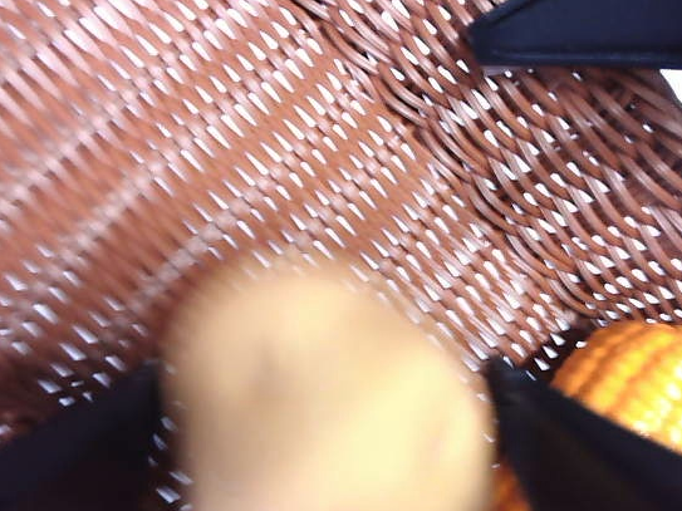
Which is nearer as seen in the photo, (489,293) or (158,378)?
(158,378)

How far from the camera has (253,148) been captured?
0.574 feet

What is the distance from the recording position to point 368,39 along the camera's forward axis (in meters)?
0.174

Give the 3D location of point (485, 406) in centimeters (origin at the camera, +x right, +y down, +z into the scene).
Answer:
(3.2, 3.3, 12.7)

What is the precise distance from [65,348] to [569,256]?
16.1 cm

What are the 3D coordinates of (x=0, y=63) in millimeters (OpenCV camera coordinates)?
(-95, -54, 158)

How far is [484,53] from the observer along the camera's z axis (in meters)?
0.170

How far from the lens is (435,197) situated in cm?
18.7

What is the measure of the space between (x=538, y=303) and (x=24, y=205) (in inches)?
6.42

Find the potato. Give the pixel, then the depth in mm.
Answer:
(325, 424), 108 mm

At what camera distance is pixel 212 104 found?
0.171 metres

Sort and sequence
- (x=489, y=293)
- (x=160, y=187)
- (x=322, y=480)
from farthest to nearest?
(x=489, y=293) > (x=160, y=187) > (x=322, y=480)

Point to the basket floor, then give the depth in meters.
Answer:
[170,147], 0.170 meters

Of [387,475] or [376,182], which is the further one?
[376,182]

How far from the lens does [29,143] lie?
0.528 feet

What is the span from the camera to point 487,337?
0.190 metres

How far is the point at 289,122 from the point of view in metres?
0.176

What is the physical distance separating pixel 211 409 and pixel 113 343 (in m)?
0.072
